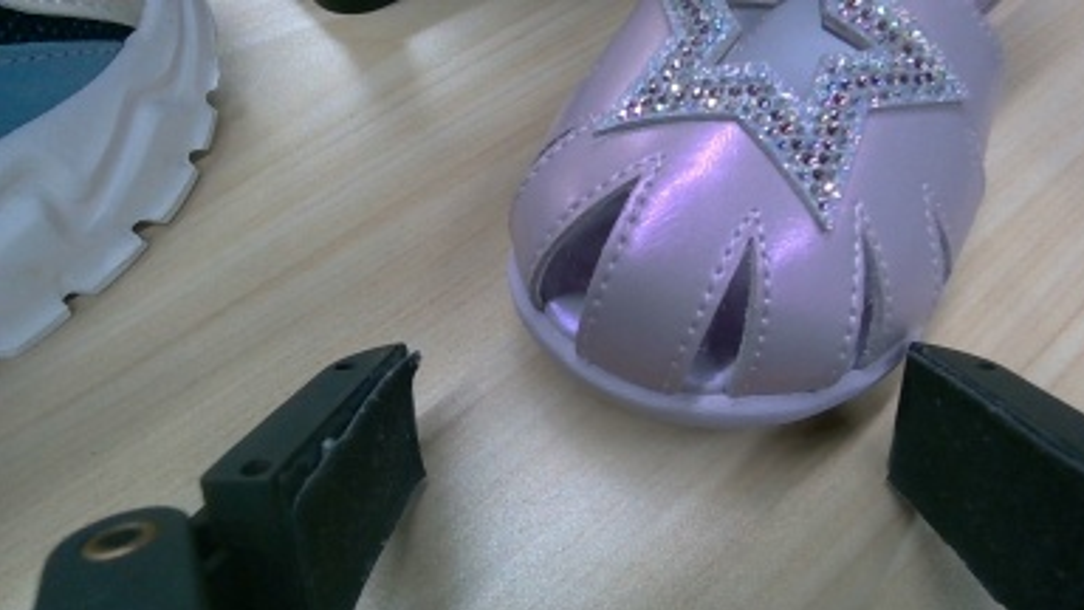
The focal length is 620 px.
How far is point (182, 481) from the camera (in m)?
0.103
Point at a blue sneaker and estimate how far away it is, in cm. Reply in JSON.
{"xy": [108, 63], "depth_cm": 11.4}
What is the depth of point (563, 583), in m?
0.096
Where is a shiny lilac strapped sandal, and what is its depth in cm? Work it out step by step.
Position in the image: (752, 193)
Edge pixels: (512, 213), (972, 213)
Span in pixels = 972 - 512 = 460 px
True span ≈ 6.5 cm
Distance = focal length * true span / span in pixels = 620 * 6.5 / 460 = 8.8 cm
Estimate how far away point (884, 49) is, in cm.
8.2
